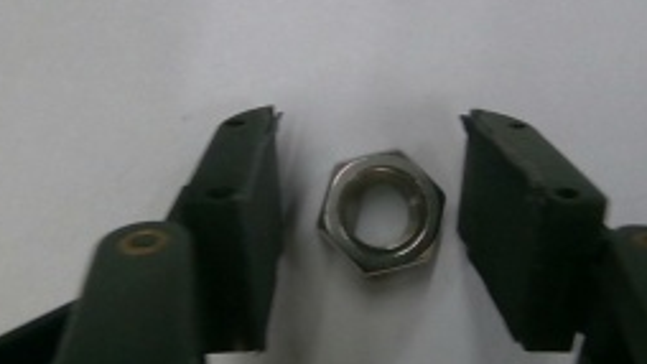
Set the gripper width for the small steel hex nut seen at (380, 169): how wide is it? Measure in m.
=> About 0.022m, judging by the image.
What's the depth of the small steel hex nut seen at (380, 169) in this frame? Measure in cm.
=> Roughly 9.8cm from the viewpoint.
